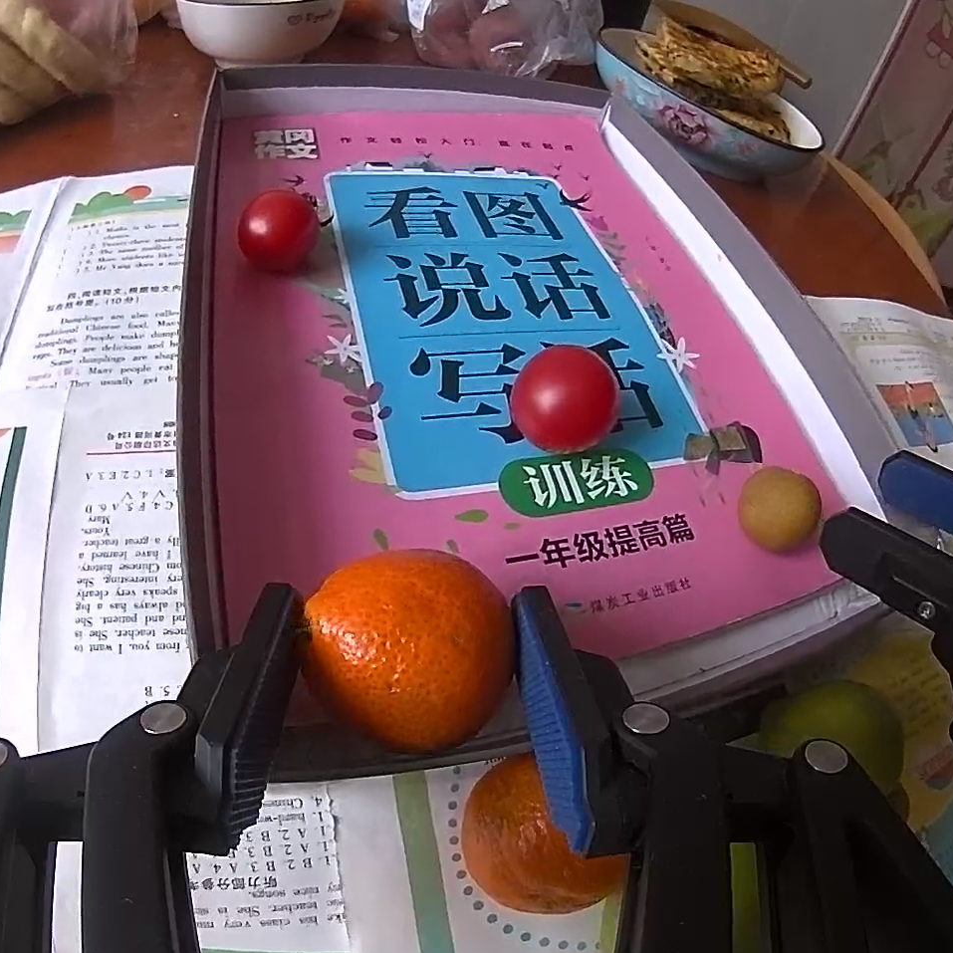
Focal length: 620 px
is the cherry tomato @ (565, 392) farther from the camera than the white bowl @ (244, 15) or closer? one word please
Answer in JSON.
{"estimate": "closer"}

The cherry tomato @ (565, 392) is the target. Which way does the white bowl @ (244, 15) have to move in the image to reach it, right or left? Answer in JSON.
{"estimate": "right"}

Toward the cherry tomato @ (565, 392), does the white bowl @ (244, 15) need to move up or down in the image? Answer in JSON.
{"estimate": "down"}

